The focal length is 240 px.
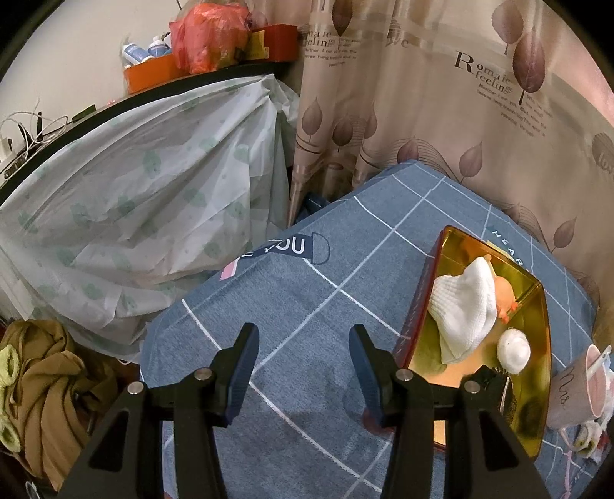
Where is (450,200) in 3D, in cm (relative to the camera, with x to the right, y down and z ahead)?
(27.5, -9.9, 38.8)

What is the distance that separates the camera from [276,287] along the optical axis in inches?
9.09

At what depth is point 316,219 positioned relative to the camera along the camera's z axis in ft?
0.965

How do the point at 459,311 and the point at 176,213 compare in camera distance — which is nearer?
the point at 459,311

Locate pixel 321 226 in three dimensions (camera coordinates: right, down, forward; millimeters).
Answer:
(18, -29, 288)

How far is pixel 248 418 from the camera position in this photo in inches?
5.75

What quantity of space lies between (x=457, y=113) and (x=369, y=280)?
1.403 feet

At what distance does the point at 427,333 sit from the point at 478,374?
0.237 ft

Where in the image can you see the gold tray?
(538,292)

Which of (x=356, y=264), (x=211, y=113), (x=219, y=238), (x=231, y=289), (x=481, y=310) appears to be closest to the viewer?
(x=481, y=310)

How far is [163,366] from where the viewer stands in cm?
16.2

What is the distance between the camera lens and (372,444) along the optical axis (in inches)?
5.27

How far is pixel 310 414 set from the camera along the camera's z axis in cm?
15.3

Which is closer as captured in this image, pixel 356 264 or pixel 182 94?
pixel 356 264

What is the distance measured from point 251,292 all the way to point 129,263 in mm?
502

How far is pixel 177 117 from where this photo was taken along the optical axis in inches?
16.59

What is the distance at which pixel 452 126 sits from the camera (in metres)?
0.390

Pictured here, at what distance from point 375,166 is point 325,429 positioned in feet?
1.825
